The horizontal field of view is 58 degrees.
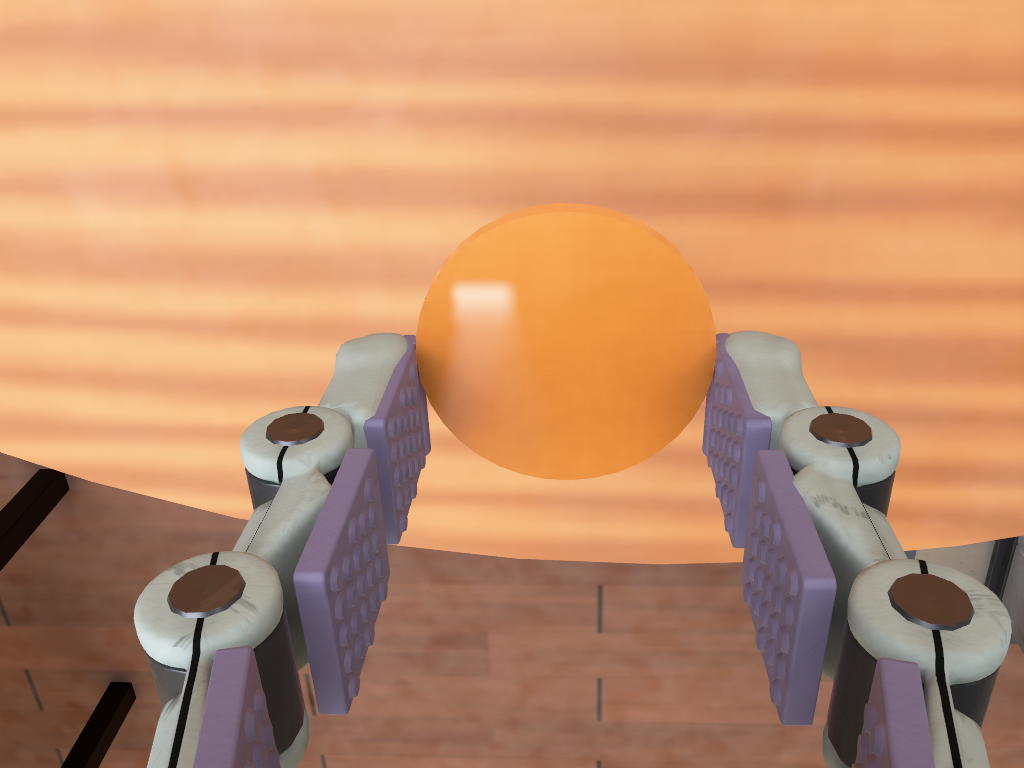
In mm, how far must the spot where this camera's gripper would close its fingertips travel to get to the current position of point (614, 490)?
197

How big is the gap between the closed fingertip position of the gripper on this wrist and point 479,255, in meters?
0.032

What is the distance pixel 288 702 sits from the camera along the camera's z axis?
0.331 ft

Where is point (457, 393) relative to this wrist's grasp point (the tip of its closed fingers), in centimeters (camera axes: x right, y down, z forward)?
(-1.7, -0.8, 1.2)

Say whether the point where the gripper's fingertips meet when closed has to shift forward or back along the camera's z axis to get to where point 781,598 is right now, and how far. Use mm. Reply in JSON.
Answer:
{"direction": "back", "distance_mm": 35}

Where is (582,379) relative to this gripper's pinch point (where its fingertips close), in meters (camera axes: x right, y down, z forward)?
(0.004, -0.011, 0.010)

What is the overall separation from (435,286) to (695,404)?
4.6 cm

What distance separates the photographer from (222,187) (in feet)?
0.943

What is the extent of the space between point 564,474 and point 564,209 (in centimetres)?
4.7

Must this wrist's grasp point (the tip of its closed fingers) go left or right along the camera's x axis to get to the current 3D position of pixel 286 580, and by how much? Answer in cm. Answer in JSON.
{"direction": "left", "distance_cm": 3.5}

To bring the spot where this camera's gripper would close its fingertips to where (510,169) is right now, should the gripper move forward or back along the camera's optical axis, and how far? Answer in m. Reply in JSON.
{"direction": "forward", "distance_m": 0.140}

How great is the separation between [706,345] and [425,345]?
45 mm

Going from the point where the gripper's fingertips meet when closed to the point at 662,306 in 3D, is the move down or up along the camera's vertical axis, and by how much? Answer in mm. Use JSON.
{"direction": "up", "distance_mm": 22}

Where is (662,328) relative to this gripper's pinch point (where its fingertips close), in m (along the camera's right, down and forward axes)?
(0.016, -0.019, 0.004)

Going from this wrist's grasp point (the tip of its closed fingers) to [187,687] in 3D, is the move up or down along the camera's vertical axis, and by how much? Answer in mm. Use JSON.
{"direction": "down", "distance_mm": 19}

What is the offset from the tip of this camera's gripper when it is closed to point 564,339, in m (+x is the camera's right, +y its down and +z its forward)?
(0.000, -0.017, 0.006)

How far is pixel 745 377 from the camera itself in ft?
0.439

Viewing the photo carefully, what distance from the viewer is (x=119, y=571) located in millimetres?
1339

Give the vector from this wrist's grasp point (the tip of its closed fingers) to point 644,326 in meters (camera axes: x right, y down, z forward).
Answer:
(0.013, -0.019, 0.004)

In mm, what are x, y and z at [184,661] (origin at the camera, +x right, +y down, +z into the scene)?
(-32, 27, 90)
